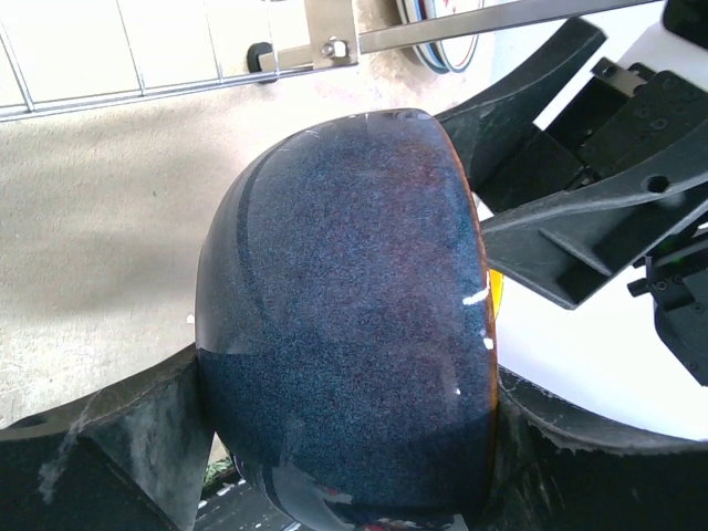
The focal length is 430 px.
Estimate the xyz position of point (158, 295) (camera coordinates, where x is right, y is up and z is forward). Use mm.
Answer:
(-105, -14, 225)

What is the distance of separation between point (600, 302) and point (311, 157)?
64.3 centimetres

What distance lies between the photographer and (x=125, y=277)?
208mm

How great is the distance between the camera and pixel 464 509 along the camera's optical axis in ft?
0.29

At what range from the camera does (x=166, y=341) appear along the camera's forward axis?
0.23 m

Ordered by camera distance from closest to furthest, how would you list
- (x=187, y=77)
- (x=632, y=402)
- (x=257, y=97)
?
(x=187, y=77), (x=257, y=97), (x=632, y=402)

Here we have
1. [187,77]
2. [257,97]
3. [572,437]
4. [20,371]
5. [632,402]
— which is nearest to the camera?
[572,437]

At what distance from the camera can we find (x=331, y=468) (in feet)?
0.28

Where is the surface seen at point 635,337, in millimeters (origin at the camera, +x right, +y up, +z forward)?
(393, -98, 607)

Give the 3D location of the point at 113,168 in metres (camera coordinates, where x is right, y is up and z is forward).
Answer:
(-0.113, 0.046, 0.196)

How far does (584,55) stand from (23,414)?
0.996 feet

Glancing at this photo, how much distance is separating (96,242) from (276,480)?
15.4cm

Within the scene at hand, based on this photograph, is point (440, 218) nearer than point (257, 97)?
Yes

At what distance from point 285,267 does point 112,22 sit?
17.3cm

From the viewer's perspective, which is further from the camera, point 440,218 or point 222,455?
point 222,455

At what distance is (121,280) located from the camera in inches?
8.11

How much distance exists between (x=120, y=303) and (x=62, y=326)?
0.088 feet

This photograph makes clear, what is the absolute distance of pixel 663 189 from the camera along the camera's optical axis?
167mm

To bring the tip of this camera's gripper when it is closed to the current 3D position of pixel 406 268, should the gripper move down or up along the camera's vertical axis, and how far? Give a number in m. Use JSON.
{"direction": "up", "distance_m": 0.025}

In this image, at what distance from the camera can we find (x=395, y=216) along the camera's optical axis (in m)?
0.09

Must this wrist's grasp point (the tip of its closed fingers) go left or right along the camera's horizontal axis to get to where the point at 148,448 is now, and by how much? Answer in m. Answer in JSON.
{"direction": "left", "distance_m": 0.035}

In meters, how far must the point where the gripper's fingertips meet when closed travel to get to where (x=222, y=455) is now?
0.18

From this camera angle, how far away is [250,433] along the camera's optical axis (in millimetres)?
93

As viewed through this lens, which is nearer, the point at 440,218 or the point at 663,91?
the point at 440,218

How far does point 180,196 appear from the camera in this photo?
0.23 m

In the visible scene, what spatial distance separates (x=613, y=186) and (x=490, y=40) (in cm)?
58.8

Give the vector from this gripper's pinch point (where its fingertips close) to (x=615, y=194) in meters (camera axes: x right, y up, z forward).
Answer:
(0.107, 0.054, 0.017)
